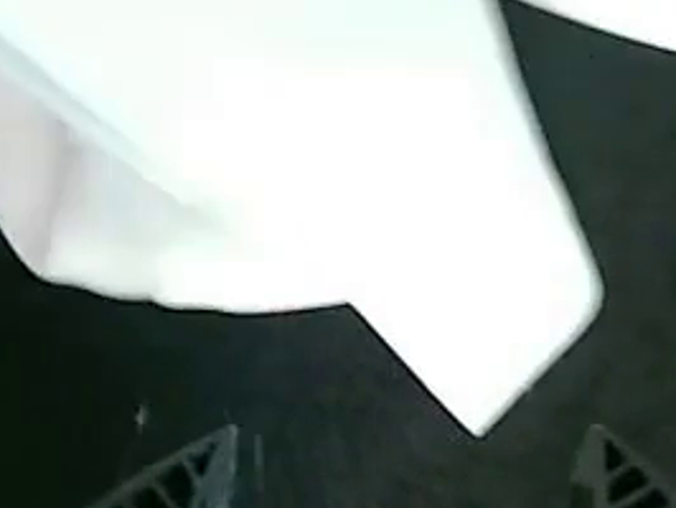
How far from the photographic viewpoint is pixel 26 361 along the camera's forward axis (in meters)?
0.184

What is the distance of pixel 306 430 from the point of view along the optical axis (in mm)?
189

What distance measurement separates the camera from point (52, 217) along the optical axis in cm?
17.1

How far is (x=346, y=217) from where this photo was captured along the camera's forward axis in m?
0.166

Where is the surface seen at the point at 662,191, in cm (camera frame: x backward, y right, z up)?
(-17.6, 5.0, 0.9)

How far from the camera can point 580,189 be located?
0.176m

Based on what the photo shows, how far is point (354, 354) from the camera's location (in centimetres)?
18.5

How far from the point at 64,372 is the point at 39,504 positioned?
2.5 cm

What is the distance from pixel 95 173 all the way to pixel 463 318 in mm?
60

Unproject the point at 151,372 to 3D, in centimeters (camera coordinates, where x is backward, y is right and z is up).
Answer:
(-18.5, -3.0, -1.9)

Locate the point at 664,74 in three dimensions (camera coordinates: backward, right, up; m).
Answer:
(-0.170, 0.048, 0.026)

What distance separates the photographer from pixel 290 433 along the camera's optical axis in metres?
0.189

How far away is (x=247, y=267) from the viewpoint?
0.171 m

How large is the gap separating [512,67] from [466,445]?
2.47 inches

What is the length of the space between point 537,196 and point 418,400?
40 mm

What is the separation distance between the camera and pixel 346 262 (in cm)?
16.9
